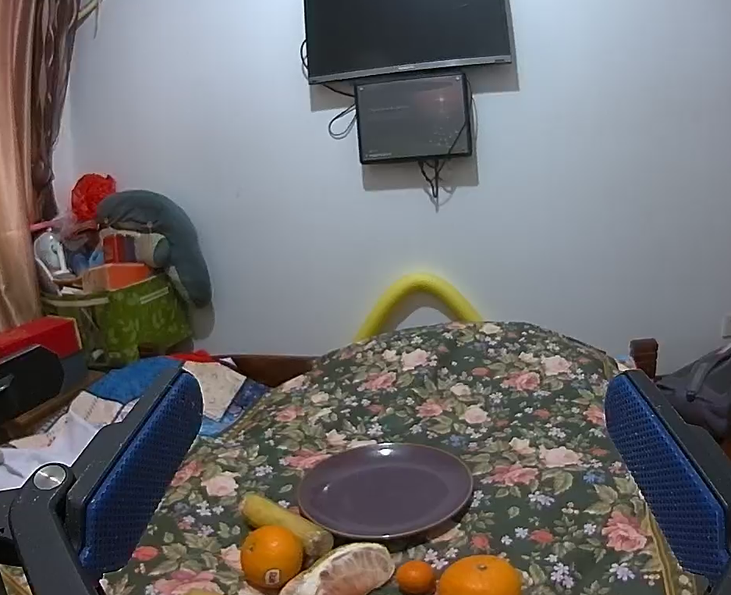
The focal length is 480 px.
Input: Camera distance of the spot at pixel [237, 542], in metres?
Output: About 0.448 metres.
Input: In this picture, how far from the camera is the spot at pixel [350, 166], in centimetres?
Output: The camera is 171.6 centimetres from the spot at pixel [350, 166].
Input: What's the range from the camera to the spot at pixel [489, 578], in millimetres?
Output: That's 322 millimetres.
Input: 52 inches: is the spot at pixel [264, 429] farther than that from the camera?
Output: no
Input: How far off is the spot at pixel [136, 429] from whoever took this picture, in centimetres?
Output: 8.9 centimetres.
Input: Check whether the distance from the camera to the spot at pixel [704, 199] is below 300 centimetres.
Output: yes
